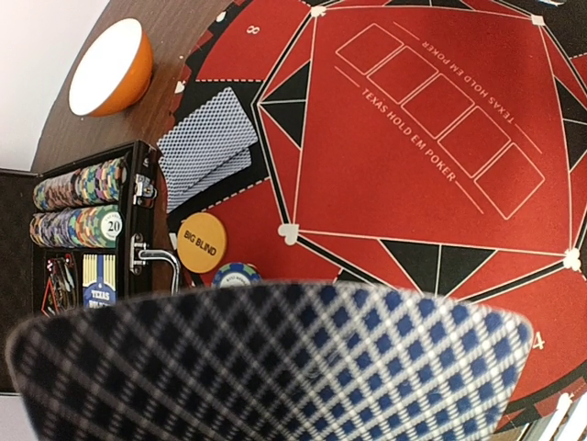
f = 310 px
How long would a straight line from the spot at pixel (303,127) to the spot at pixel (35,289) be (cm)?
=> Approx. 36.6 cm.
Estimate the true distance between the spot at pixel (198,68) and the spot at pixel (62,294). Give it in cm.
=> Approx. 28.5 cm.
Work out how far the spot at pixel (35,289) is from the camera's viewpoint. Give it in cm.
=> Approx. 27.6 cm.
